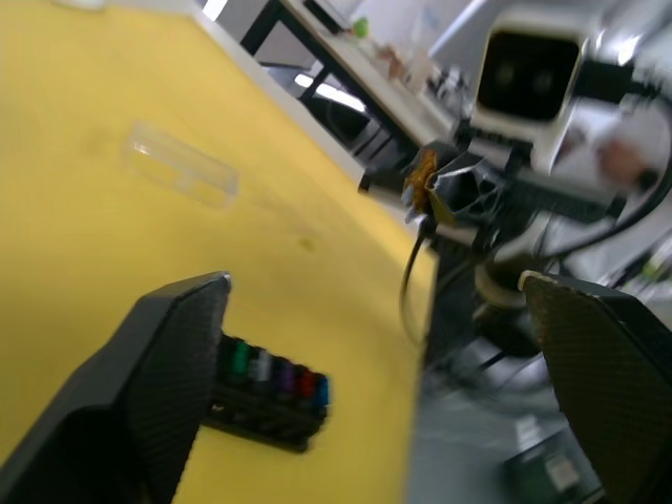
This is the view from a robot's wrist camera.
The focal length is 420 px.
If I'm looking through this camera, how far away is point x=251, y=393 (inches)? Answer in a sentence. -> The distance from the camera to point x=251, y=393 is 8.8 inches.
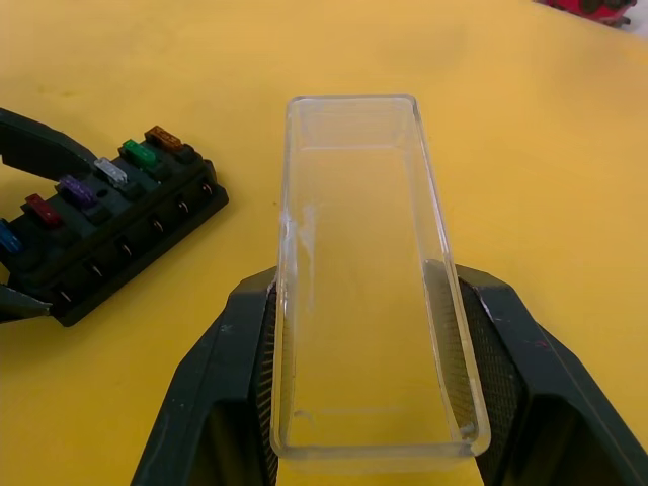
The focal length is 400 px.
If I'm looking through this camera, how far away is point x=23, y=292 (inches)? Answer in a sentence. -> The distance from the camera to point x=23, y=292 is 5.9 inches.
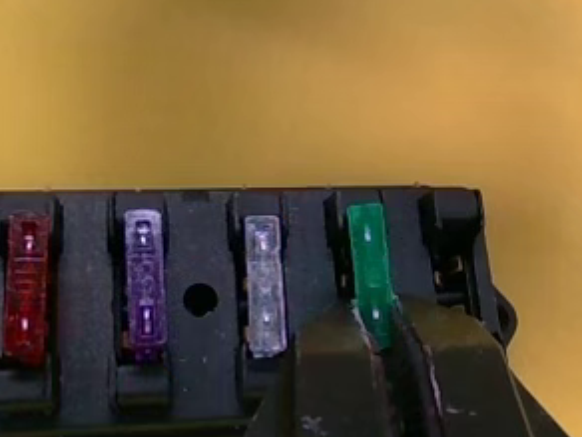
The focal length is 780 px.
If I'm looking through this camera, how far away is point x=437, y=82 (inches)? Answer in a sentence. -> The distance from the camera to point x=437, y=82 is 6.4 inches.
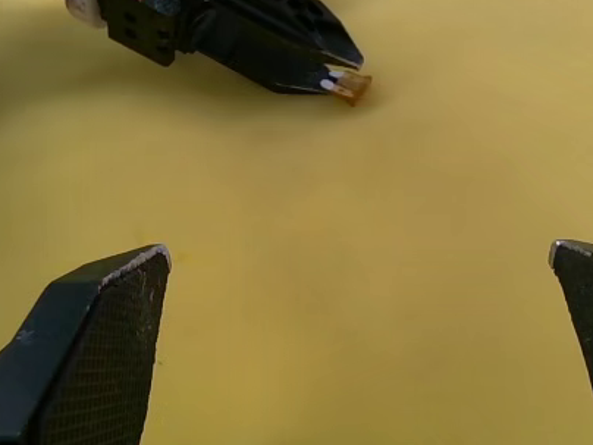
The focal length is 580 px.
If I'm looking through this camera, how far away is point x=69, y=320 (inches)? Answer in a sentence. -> The distance from the camera to point x=69, y=320 is 2.7 inches.
